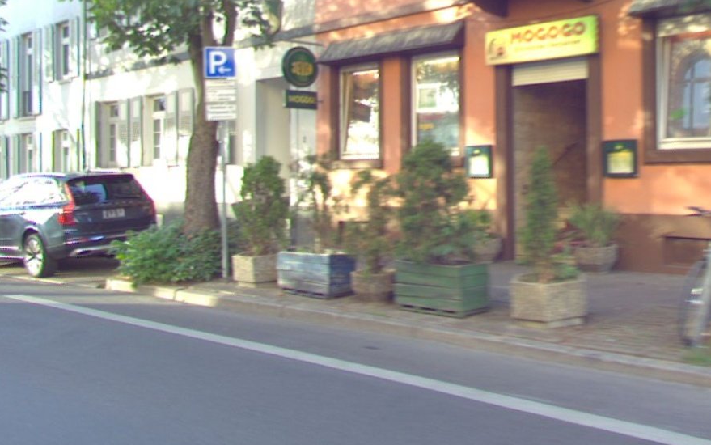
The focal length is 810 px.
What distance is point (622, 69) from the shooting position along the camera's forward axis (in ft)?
35.0

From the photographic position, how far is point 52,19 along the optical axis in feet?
84.8

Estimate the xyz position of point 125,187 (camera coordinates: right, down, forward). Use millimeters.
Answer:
(-3946, -632, 15041)

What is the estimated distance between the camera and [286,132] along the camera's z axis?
18.3m

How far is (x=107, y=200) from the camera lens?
14811 millimetres

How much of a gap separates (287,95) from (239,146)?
3.11m

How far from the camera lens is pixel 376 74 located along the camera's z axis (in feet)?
50.5

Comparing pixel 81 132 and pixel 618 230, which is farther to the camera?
pixel 81 132

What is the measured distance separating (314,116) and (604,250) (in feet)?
24.2

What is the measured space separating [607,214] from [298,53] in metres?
7.26

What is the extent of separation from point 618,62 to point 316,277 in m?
4.97

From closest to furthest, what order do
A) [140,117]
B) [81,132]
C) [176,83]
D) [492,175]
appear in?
1. [492,175]
2. [176,83]
3. [140,117]
4. [81,132]

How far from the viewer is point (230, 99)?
1163 centimetres

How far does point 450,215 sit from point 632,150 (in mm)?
3604

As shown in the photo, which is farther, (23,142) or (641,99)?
(23,142)

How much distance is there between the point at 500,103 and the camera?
12.3m

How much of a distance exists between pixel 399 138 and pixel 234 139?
207 inches

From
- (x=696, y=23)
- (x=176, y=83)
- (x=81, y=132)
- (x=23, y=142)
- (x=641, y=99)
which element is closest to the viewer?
(x=696, y=23)

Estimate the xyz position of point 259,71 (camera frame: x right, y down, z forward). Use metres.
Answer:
(-1.98, -3.11, 17.41)

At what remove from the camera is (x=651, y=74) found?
1029 cm

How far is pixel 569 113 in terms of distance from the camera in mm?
13367

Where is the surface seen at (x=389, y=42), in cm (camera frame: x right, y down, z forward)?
(60, -303, 1390)

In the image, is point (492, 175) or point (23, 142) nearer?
point (492, 175)
